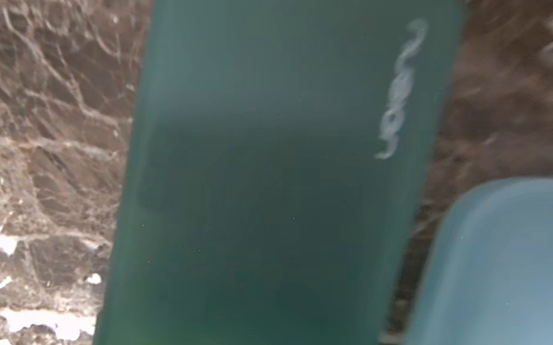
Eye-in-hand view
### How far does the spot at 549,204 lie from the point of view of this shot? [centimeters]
Estimated at 11.6 centimeters.

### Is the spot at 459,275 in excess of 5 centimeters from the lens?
yes

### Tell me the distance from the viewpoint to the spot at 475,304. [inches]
About 4.7 inches from the camera.

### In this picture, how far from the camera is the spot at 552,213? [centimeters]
Estimated at 11.6 centimeters.

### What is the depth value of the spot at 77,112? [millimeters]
It's about 122 millimeters away.

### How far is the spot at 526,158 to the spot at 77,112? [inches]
Looks like 5.1 inches.

